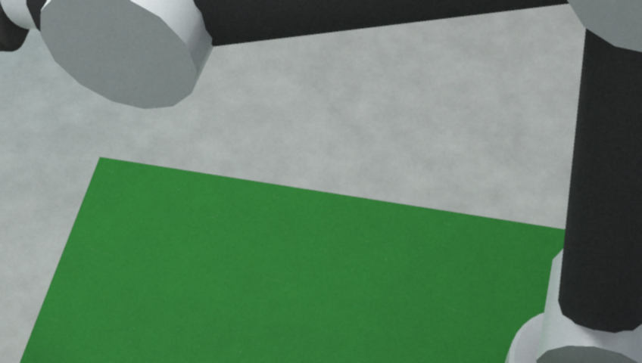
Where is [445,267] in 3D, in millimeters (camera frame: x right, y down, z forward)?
(123, 85, 968)

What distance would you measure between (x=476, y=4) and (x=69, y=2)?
20.9 centimetres

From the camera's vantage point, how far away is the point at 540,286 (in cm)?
95.8

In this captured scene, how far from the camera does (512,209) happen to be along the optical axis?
6.033 feet

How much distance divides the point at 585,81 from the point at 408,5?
0.14 metres

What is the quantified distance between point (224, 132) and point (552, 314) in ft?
4.01

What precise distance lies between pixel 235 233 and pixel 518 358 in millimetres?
304

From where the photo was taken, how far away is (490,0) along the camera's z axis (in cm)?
49.9

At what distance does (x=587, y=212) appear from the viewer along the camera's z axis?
65.0 cm

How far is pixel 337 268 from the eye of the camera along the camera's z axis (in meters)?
0.96

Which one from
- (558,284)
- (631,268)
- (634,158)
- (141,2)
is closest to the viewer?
(141,2)

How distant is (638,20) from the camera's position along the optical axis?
1.589ft

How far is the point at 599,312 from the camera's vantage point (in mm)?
729

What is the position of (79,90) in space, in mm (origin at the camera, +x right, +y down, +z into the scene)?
(-487, -184, 1989)

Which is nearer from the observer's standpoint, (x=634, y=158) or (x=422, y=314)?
(x=634, y=158)

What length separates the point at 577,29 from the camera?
6.939ft

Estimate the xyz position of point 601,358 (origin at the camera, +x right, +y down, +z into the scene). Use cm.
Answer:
(21.4, 13.5, 75.2)

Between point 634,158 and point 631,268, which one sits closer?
point 634,158

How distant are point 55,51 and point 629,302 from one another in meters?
0.44

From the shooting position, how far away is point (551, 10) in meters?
2.15

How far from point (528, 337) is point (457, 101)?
114.8cm

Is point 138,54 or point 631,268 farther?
point 631,268

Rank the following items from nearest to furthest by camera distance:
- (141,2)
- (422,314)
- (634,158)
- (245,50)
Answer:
1. (141,2)
2. (634,158)
3. (422,314)
4. (245,50)
